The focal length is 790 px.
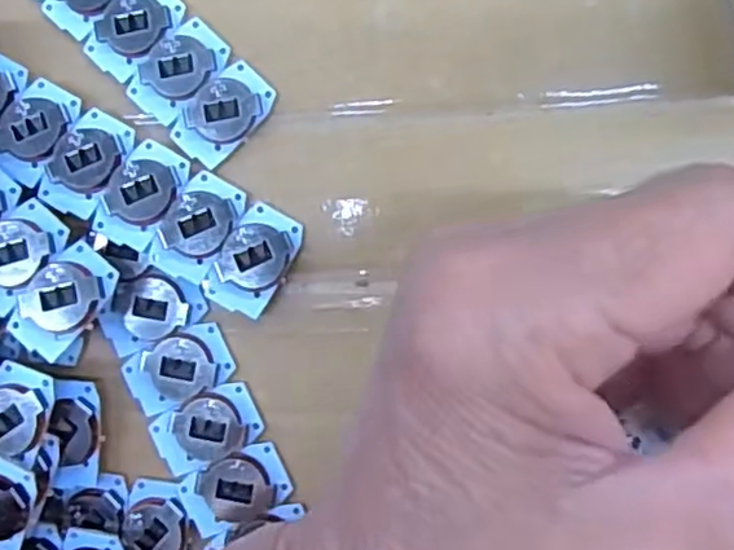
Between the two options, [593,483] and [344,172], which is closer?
[593,483]

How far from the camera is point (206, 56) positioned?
8.40 inches

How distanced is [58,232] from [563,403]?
13.5cm

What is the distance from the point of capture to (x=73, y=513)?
0.224 m

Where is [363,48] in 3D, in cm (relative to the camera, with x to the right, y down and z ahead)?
(-0.2, -6.3, 21.6)

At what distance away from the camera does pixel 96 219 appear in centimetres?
21.1

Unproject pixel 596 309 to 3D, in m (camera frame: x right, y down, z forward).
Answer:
(0.036, 0.005, 0.132)

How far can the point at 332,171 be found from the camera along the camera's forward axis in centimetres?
21.8

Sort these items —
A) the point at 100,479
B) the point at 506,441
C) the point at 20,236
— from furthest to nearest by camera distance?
the point at 100,479, the point at 20,236, the point at 506,441

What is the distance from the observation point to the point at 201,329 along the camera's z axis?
0.220m

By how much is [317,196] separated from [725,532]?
0.125 m

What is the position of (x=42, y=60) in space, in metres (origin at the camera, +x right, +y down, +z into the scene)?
(-0.095, -0.063, 0.216)

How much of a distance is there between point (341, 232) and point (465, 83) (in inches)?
2.07

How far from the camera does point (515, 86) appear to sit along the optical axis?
214mm

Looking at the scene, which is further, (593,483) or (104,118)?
(104,118)

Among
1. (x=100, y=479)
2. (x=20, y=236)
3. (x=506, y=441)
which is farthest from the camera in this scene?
(x=100, y=479)

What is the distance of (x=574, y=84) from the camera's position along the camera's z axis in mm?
214

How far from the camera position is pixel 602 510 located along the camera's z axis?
0.443 feet

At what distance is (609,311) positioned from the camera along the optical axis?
133 mm

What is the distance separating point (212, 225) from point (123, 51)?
5.7 cm

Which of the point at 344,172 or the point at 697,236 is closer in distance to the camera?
the point at 697,236

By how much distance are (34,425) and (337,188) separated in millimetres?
101

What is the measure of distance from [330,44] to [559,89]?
6.3cm
